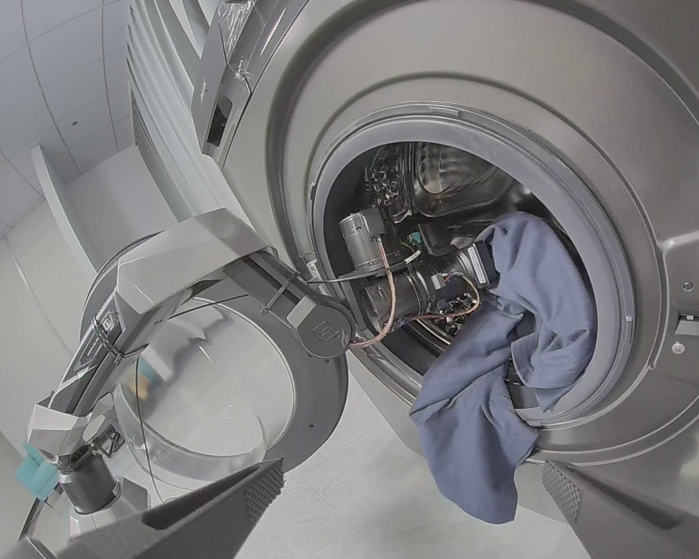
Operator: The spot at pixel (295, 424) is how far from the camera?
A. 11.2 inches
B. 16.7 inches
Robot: B.
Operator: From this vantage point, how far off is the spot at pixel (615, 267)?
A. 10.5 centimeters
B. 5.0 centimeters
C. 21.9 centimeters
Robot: A.
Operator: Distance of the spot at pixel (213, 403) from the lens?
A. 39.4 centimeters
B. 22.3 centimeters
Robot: A.
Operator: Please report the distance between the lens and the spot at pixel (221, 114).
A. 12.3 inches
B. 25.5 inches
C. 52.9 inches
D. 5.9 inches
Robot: A.
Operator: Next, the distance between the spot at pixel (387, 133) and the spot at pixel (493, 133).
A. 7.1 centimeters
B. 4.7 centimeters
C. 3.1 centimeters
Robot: A.
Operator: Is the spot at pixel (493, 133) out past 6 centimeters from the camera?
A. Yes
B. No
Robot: A.
